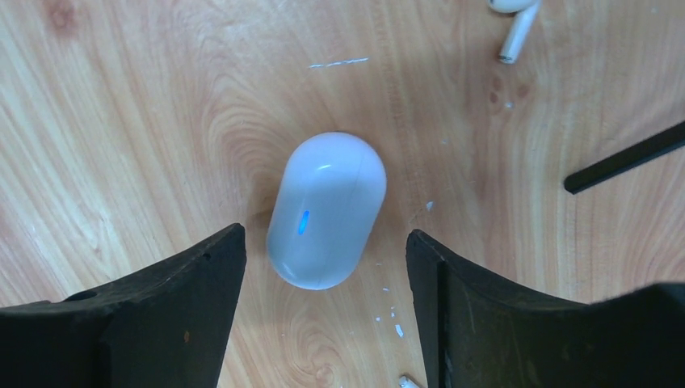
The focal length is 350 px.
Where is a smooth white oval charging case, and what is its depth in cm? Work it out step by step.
Position in the image: (331, 191)
Edge pixels: (300, 287), (350, 135)
Size in pixels = sqrt((350 - 300)^2 + (287 - 135)^2) = 160 px
Real size ≈ 6.3 cm
Depth = focal length * real size / size in pixels = 350 * 6.3 / 160 = 13.8 cm
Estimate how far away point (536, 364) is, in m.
0.056
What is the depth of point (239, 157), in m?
0.146
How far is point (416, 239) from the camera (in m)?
0.128
